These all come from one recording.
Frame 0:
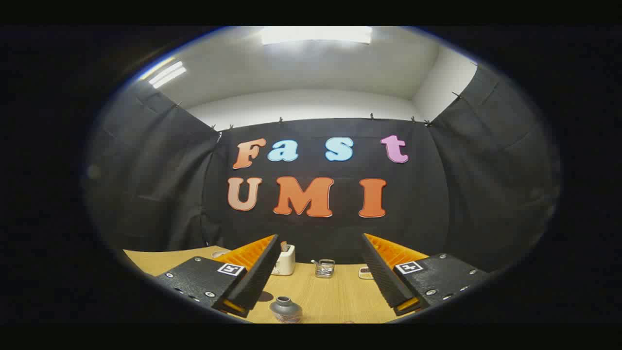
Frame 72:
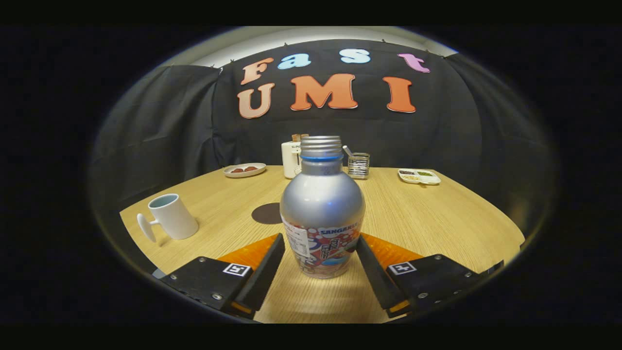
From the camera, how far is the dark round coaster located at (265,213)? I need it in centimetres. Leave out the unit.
34.1
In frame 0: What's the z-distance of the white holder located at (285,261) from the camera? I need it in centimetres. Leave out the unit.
66.6
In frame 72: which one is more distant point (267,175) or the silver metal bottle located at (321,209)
point (267,175)
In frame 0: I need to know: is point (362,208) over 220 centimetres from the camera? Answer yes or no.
no
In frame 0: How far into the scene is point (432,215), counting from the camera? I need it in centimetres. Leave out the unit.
80.2
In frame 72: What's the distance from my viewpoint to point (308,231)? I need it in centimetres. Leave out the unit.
11.2
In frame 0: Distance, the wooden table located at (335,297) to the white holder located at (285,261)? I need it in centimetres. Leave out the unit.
31.7
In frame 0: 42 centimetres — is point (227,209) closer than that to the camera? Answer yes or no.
no
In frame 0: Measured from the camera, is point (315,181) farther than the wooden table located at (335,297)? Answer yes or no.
yes
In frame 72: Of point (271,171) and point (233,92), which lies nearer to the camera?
point (271,171)
